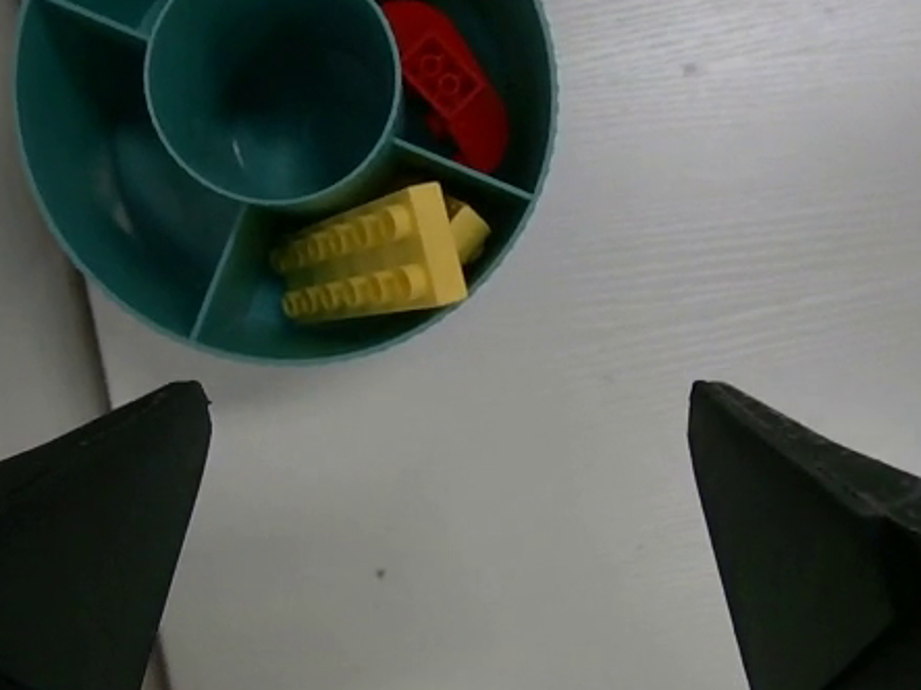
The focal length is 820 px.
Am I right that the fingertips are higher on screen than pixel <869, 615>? Yes.
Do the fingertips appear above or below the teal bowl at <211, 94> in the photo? The fingertips appear below the teal bowl at <211, 94> in the photo.
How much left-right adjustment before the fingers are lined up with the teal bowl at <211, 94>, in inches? Centering the tool tip on the teal bowl at <211, 94> calls for a sideways translation of 3.1 in left.
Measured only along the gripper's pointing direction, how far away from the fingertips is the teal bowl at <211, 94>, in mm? Along the tool axis, the teal bowl at <211, 94> sits beyond the tool tip by 141 mm.
